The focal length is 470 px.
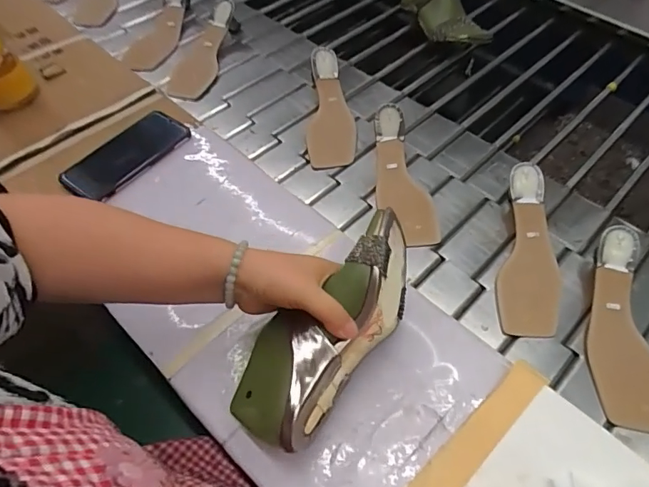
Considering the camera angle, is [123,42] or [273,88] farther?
[123,42]

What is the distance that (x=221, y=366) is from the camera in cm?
49.5

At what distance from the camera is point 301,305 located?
414 mm

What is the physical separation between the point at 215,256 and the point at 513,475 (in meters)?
0.325

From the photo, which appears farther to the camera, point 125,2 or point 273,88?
point 125,2

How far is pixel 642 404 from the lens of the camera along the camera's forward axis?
0.476 meters

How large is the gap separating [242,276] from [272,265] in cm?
2.8

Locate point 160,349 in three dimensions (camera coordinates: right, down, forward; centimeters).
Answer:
(-17.0, 11.1, 51.5)

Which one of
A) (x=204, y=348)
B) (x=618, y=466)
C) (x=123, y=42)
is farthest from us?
(x=123, y=42)

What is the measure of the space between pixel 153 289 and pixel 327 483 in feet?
0.751

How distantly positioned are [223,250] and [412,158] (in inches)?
15.10

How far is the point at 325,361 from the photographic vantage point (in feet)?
1.320

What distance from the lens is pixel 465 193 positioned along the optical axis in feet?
2.170

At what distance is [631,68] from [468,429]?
804mm

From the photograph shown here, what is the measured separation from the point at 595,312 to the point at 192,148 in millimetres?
563

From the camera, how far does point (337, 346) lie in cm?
42.1

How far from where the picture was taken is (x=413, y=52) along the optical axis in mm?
878

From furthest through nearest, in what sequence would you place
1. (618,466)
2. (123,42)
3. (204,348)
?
(123,42), (204,348), (618,466)

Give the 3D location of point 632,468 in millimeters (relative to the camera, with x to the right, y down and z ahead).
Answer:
(272, 198, 393)

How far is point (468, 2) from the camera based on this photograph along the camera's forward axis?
3.327 ft

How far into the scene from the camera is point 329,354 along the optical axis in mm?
407

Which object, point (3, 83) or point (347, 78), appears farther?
point (347, 78)

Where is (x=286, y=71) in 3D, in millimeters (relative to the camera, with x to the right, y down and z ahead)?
(-65, -305, 833)
